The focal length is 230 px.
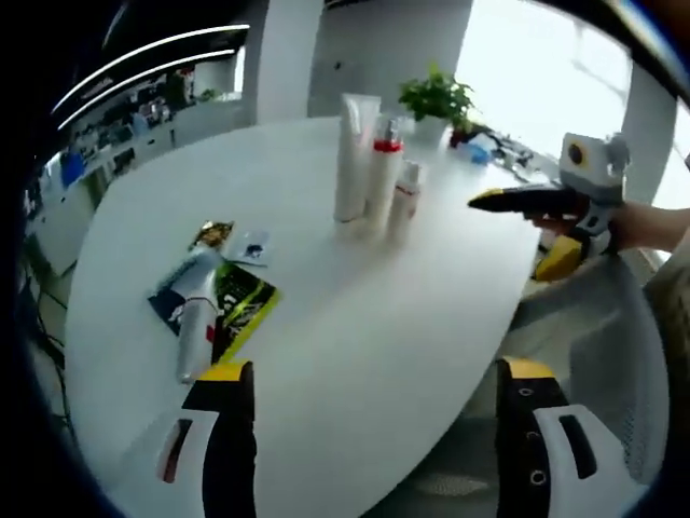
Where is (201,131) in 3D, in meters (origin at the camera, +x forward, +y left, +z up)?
(0.750, 0.816, 0.661)

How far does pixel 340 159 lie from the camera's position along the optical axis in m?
0.23

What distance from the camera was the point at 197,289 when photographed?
0.18m

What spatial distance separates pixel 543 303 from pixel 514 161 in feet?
3.46

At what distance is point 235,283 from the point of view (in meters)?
0.23

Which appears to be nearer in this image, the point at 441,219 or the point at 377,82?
the point at 441,219

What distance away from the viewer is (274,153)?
20.87 inches

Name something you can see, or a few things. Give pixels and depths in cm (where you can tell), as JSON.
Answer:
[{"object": "grey mesh chair", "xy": [617, 378]}, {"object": "white table", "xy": [357, 313], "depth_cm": 22.9}, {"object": "tall white tube", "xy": [354, 155], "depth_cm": 22.4}, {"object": "potted plant", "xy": [438, 97], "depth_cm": 74.1}, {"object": "small white bottle", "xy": [404, 195], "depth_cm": 26.3}, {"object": "red-collared pump bottle", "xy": [384, 168], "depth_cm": 26.8}]

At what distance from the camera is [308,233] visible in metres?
0.31

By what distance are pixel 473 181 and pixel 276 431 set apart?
27.90 inches

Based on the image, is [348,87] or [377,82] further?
[348,87]

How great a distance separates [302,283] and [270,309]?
48mm

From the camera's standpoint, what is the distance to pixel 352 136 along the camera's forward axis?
206 mm

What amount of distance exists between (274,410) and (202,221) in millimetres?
306

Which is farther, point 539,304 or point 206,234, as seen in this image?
point 206,234

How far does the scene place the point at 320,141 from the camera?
64.5cm

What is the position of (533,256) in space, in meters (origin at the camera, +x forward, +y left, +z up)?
(0.362, -0.324, 0.019)

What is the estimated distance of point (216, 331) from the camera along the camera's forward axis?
0.18 m
